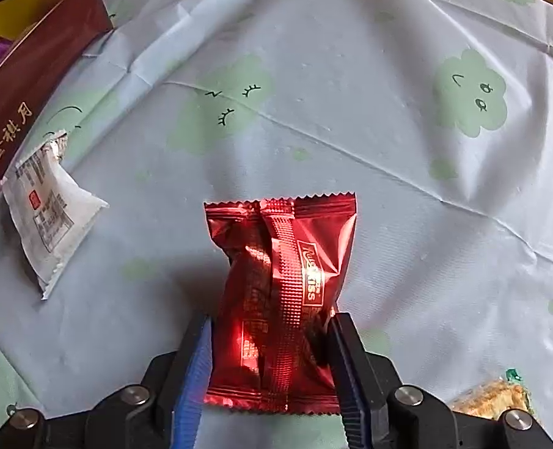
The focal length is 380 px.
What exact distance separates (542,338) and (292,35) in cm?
21.1

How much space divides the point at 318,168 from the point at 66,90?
175mm

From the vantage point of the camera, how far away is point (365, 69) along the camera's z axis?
0.628 feet

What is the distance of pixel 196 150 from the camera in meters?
0.175

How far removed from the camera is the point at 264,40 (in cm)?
21.0

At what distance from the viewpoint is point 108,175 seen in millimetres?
175

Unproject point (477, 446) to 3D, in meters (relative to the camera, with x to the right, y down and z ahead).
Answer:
(0.046, 0.050, 0.065)

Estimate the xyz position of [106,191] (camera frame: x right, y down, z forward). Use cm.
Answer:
(-8.3, -1.6, 17.0)

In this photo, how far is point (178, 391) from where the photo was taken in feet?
0.265

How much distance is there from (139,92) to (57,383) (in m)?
0.170

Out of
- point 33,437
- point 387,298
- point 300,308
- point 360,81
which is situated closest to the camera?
point 33,437

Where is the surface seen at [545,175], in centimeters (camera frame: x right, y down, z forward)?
(13.7, -2.5, 15.4)

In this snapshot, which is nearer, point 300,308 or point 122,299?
point 300,308

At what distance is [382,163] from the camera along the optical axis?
164 millimetres

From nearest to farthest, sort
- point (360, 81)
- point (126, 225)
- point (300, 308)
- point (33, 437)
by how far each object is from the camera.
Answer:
point (33, 437), point (300, 308), point (126, 225), point (360, 81)

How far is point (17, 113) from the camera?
183 millimetres

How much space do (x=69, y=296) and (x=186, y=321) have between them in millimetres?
58

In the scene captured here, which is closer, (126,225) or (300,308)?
(300,308)

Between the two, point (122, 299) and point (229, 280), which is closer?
point (229, 280)

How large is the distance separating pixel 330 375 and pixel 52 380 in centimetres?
11.5

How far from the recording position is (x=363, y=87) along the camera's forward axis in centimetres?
18.6

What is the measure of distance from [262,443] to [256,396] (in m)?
0.018

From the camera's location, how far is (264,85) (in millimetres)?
191
